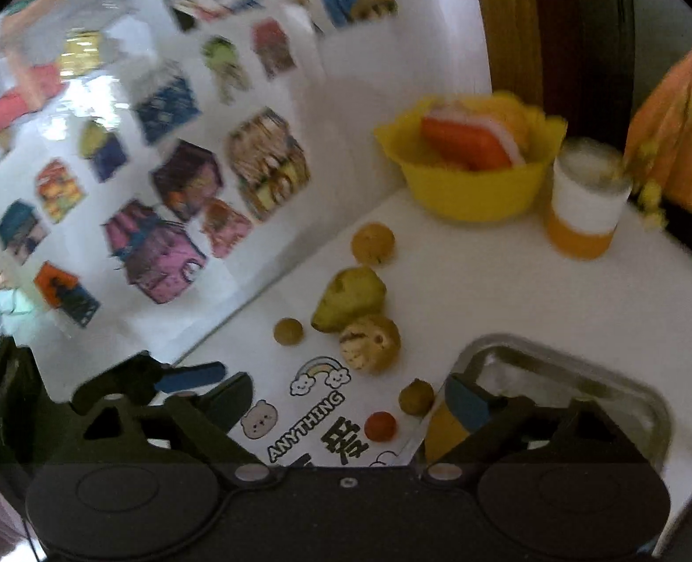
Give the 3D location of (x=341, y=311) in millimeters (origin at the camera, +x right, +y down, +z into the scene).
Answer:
(-4, 27, 288)

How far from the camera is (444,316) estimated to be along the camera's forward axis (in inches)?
11.80

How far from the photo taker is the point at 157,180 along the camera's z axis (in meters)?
0.239

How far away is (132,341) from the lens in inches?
11.56

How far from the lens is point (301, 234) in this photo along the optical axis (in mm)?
382

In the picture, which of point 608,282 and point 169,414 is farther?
point 608,282

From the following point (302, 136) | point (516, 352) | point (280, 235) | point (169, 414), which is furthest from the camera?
point (280, 235)

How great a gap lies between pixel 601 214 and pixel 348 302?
0.254m

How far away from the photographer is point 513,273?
1.002 ft

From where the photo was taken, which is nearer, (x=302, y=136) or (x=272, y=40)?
(x=272, y=40)

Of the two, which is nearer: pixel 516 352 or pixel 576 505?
pixel 576 505

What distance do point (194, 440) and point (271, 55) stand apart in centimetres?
32.0

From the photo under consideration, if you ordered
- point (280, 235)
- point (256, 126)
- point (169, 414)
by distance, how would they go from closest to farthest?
point (169, 414), point (256, 126), point (280, 235)

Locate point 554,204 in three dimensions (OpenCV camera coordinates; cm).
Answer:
(21.2, -8.1, 28.1)

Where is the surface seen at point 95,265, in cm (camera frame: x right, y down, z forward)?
(-23.1, -1.8, 23.9)

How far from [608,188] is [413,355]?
0.790 ft

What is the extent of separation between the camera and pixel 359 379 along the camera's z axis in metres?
0.284

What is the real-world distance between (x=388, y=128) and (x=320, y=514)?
1.314 feet

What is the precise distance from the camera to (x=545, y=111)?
340 mm

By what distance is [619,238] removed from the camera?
0.285m

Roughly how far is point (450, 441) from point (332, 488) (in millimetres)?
168

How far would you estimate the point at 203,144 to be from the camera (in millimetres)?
255
